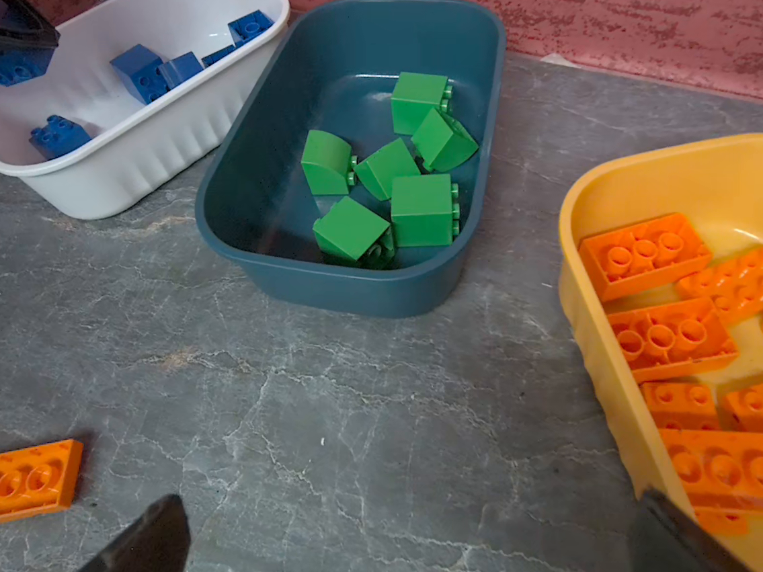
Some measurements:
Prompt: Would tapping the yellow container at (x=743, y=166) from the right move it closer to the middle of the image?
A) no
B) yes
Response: B)

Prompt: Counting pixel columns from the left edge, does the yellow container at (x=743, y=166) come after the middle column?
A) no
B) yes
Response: B)

